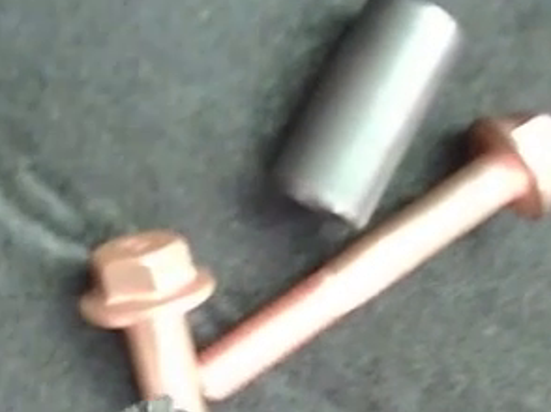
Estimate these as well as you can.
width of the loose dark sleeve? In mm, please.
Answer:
18 millimetres
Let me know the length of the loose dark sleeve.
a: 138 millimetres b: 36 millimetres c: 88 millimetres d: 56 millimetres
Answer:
b
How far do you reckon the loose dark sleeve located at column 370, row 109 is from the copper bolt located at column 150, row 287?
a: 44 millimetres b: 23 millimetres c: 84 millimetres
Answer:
a
